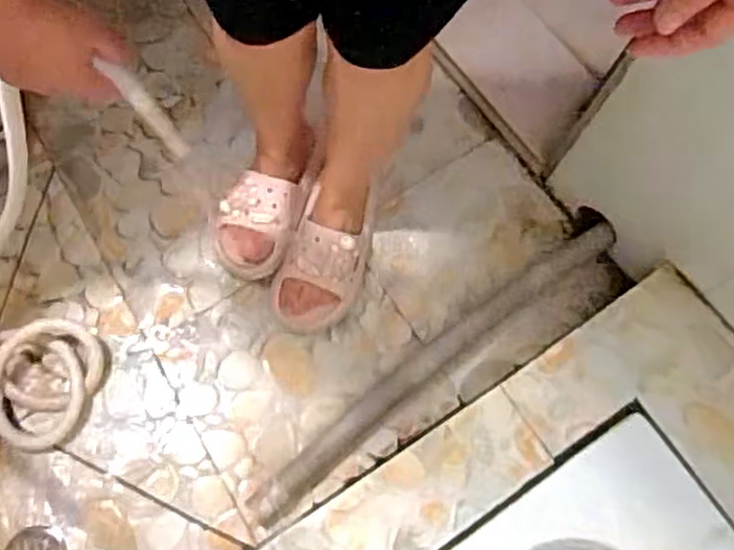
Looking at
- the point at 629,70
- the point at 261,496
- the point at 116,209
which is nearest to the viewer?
the point at 629,70

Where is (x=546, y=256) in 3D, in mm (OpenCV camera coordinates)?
(236, -30, 1008)

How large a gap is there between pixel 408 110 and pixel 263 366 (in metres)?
0.37

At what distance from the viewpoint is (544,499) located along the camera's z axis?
2.707 feet

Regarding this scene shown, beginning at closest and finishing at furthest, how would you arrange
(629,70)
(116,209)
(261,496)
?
(629,70) → (261,496) → (116,209)

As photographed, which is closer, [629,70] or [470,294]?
[629,70]

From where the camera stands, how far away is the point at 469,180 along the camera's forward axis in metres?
1.06

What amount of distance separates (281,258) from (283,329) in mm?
95

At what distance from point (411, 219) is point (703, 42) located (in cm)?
66.0

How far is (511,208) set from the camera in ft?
3.42

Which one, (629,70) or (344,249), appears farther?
(344,249)

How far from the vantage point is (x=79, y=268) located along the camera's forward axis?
961mm

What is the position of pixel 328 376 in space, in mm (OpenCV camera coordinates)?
(-52, 124, 957)

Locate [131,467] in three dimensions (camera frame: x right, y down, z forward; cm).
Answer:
(-28.4, 22.6, 89.8)

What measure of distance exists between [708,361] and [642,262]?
0.13m

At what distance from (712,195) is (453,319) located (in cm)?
36.1

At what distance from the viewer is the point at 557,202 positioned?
1.03 m

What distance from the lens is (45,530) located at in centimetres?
87.1

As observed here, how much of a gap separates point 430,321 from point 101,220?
465mm

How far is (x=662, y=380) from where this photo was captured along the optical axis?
873 millimetres

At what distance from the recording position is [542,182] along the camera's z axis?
1040 millimetres

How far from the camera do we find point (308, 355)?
3.160 ft

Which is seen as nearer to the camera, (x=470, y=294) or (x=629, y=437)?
(x=629, y=437)
